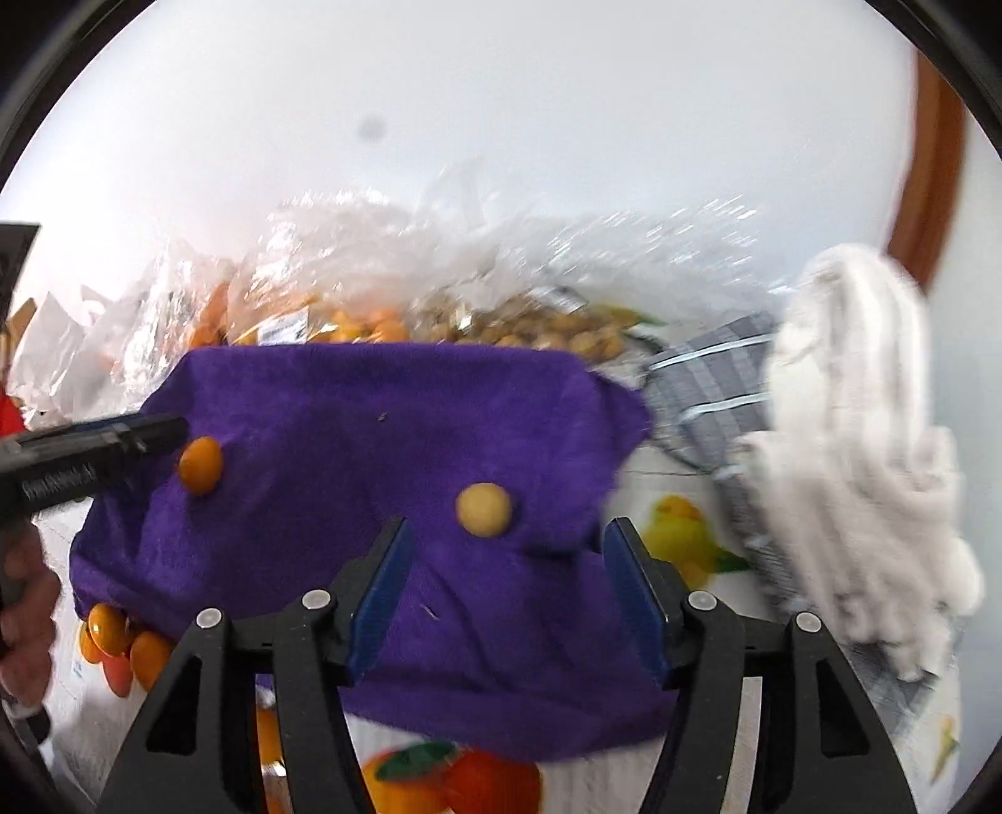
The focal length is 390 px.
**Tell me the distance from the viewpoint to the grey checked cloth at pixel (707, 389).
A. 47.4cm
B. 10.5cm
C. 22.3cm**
C

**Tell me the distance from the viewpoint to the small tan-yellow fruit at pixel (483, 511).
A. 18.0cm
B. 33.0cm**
A

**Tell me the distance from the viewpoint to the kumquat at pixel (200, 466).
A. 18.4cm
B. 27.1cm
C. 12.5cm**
A

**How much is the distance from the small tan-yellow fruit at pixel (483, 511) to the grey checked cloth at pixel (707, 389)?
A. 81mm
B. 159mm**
B

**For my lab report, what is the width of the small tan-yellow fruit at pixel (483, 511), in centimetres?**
2.8cm

